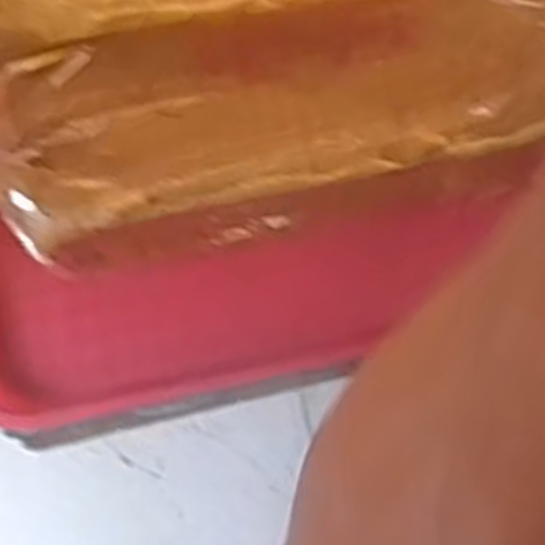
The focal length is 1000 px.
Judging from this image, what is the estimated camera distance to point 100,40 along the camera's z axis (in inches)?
21.41

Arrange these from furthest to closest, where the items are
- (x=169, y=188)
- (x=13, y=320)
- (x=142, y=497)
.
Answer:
(x=142, y=497), (x=13, y=320), (x=169, y=188)

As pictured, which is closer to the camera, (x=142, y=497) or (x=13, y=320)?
(x=13, y=320)

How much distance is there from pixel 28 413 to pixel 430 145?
11.19 inches

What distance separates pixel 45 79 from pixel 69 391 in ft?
0.624

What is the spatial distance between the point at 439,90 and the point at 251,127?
0.104 m

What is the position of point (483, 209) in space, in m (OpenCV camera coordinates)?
(0.136, -0.040, 0.638)

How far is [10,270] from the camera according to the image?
0.615 m

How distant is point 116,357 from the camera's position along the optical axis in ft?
2.049

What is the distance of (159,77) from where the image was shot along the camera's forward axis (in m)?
0.535

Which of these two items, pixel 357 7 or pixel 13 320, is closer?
pixel 357 7

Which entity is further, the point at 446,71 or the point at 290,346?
the point at 290,346

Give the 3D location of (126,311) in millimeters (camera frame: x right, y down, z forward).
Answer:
(-91, 24, 631)

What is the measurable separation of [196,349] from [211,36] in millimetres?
201

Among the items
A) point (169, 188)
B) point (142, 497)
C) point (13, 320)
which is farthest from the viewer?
point (142, 497)

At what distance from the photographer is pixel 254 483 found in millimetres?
1341

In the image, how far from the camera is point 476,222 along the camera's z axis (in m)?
0.640

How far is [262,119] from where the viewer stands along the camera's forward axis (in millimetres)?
534

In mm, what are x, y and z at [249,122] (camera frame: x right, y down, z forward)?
(-12, -80, 533)

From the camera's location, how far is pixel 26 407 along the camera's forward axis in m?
0.607

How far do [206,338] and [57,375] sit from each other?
9.4cm

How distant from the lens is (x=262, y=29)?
544mm

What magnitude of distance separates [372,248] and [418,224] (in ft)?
0.112
